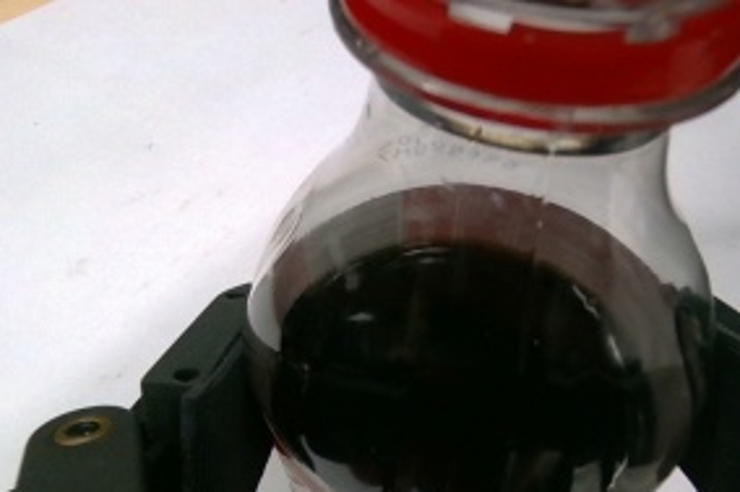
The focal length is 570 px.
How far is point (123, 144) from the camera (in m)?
0.31
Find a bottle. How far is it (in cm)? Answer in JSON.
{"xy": [478, 308], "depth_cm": 6.7}
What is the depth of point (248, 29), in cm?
39.0
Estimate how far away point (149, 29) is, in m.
0.38
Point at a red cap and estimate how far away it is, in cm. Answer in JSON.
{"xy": [525, 61], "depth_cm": 5.0}
